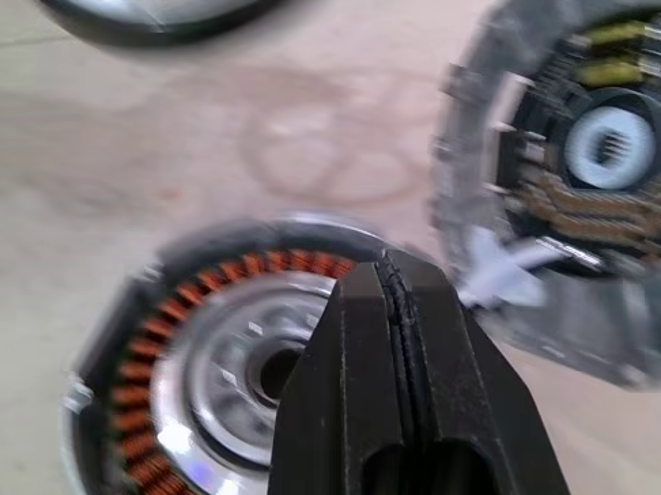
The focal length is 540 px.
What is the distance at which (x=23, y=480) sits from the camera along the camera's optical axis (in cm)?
13.1

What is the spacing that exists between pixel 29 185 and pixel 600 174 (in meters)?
0.197

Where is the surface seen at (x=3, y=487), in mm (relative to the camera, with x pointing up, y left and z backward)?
(-59, 80, -130)

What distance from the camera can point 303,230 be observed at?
149mm

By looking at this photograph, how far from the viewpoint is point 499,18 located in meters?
0.126

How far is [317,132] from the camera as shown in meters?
0.225

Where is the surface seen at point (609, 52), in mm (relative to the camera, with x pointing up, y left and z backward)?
(40, -57, -107)

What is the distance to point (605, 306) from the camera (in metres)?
0.101

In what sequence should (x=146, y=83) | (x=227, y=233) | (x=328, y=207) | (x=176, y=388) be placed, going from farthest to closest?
(x=146, y=83) > (x=328, y=207) > (x=227, y=233) > (x=176, y=388)

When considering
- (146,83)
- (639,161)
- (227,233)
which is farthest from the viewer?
(146,83)

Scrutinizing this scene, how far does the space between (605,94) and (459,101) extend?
0.038m

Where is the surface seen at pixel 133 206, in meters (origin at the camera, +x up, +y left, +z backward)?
(0.015, 0.072, -0.196)

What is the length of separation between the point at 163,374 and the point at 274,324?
0.028 meters

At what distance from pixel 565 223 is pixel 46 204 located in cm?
17.7

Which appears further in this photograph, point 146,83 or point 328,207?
point 146,83

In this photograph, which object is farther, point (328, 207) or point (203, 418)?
point (328, 207)

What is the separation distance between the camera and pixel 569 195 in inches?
4.44

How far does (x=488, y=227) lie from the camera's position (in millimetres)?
125

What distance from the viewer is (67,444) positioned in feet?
0.358

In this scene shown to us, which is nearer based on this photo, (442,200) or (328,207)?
(442,200)

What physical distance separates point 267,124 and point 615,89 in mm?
151

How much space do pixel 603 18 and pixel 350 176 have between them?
0.368ft

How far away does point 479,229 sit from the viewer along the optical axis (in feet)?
0.414
